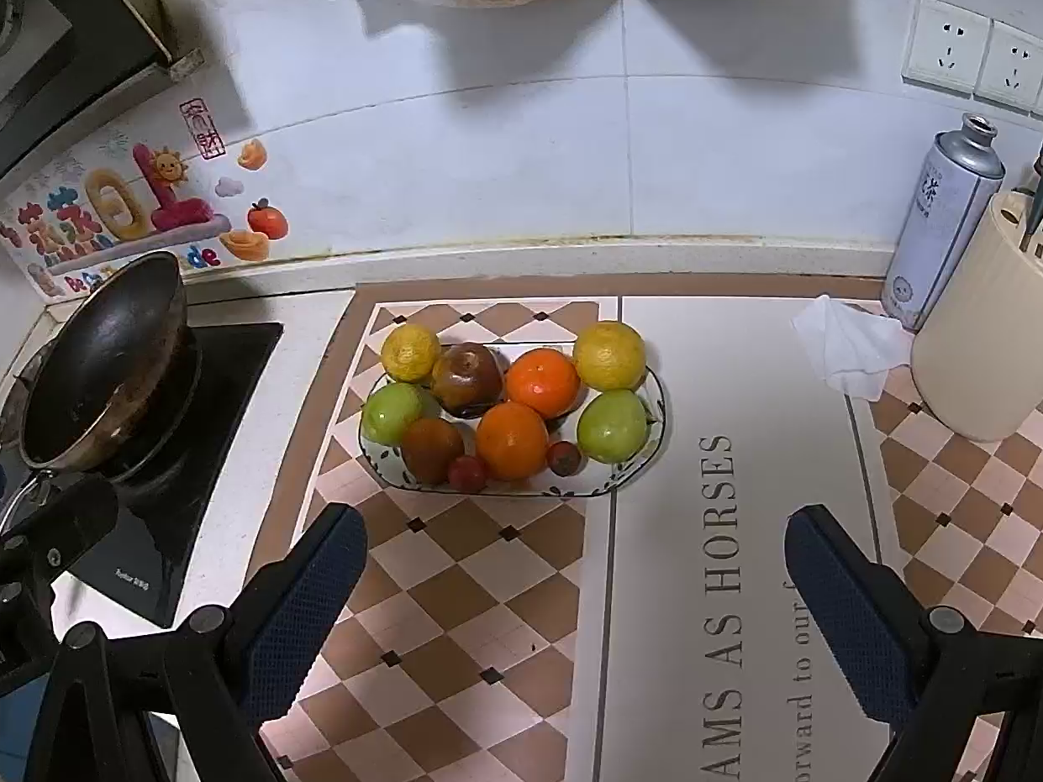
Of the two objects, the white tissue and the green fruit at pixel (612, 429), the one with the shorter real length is the green fruit.
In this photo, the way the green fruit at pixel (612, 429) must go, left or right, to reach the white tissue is right.
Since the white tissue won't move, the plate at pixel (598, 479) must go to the right in the image to meet it.
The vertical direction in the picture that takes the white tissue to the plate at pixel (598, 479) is down.
